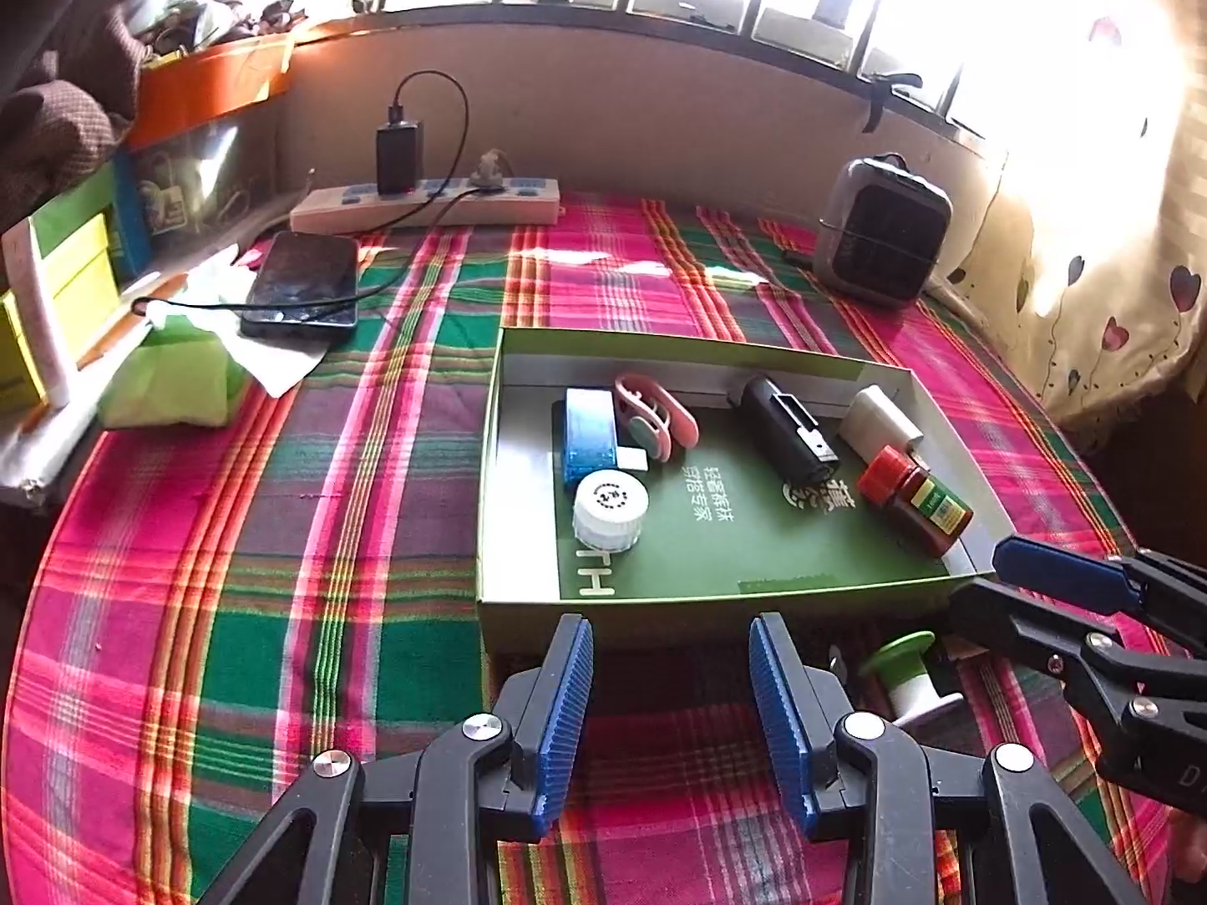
Input: Which direction would be a mistaken instruction for sliding from the phone over to the power strip in this image, right or left?
Output: Left
Input: If the frame were rotated by one half-turn, where would the white bottle cap at (610, 498) sit relative to the phone, right or left?
Output: Left
Input: A gripper starting at the camera moves straight at a fixed speed. Which of the phone or the power strip takes less time to reach?
Output: The phone
Input: Of the statements the white bottle cap at (610, 498) is nearer or the power strip is nearer, regarding closeness to the lens, which one holds?
Output: The white bottle cap is nearer
